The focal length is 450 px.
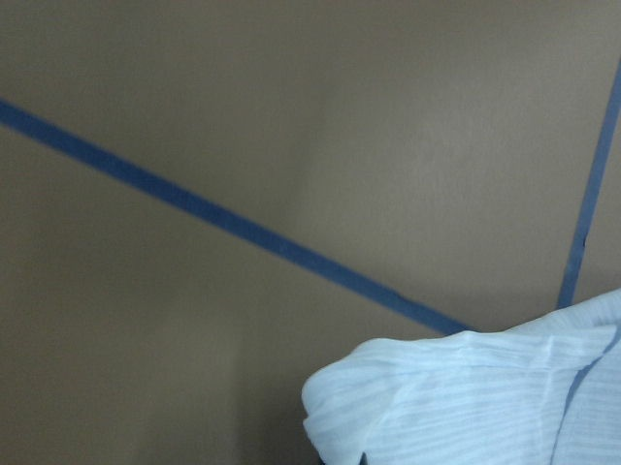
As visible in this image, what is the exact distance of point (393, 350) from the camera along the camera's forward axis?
21.9 cm

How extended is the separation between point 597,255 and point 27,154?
0.308 meters

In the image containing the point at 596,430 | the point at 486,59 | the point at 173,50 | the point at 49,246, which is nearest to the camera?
the point at 49,246

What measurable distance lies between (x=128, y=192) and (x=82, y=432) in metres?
0.107

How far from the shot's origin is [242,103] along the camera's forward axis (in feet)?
0.741

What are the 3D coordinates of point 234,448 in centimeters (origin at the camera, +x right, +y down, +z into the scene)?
(-3.5, 9.8, 20.7)

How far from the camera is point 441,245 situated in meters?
0.239

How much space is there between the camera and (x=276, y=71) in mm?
233

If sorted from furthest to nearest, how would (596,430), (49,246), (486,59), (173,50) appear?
(486,59) → (596,430) → (173,50) → (49,246)

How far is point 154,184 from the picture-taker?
212 millimetres

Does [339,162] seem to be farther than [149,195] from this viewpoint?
Yes

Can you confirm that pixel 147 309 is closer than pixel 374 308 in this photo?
Yes

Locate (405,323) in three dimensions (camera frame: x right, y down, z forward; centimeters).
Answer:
(4.9, 4.5, 23.3)

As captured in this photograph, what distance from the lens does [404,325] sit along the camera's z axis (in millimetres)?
232

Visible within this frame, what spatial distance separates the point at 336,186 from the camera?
0.231 metres

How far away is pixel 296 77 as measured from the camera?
235 millimetres

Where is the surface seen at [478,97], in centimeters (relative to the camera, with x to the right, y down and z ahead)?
(9.8, -8.0, 26.3)

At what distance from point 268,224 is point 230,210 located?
0.77 inches

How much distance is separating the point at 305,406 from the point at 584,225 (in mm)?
195

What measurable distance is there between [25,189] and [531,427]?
0.901 feet

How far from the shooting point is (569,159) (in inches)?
10.76

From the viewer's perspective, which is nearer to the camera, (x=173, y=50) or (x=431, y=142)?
(x=173, y=50)
